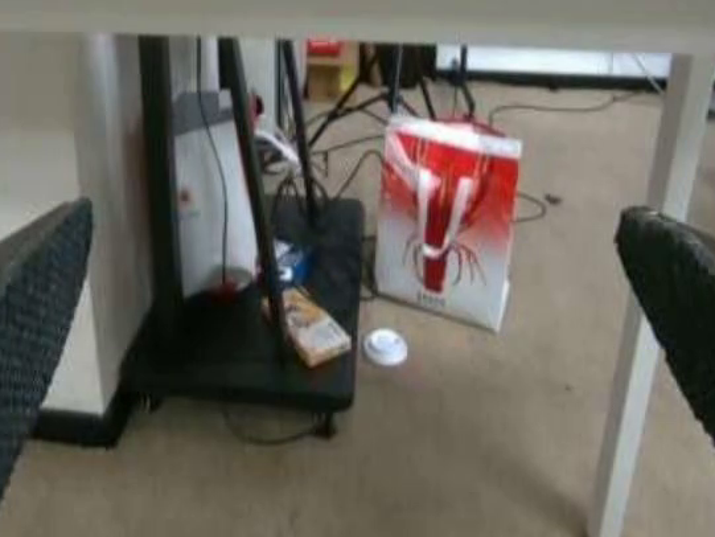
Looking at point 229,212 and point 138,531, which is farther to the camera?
point 229,212

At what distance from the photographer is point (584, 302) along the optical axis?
1535 mm

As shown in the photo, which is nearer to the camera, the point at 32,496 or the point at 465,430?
the point at 32,496

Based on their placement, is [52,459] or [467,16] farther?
[52,459]

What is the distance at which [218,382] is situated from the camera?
1.111 metres

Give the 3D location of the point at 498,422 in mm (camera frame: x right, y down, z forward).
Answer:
(250, 206, 1208)

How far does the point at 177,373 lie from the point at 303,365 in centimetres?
22.2

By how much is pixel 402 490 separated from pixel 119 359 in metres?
0.519

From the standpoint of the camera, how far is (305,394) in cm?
110.9

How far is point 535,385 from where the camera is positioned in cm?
129.5

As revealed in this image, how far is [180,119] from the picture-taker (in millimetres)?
1156

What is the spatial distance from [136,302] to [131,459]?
0.225 meters

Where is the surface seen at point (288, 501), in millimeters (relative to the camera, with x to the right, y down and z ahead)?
(-112, 275, 1033)

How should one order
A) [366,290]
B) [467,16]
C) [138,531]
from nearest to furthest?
[467,16], [138,531], [366,290]

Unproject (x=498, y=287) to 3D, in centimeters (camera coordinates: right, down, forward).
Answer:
(29.3, 2.9, 139.8)

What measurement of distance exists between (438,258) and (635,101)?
1775 millimetres

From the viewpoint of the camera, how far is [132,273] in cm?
116.3

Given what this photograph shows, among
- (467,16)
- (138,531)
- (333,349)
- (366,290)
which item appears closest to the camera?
(467,16)

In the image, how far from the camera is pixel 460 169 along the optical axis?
1338 mm

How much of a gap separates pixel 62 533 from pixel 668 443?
1.002 meters

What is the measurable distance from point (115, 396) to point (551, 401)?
80.0cm

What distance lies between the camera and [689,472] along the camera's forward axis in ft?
3.713

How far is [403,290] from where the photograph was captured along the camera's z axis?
1461mm
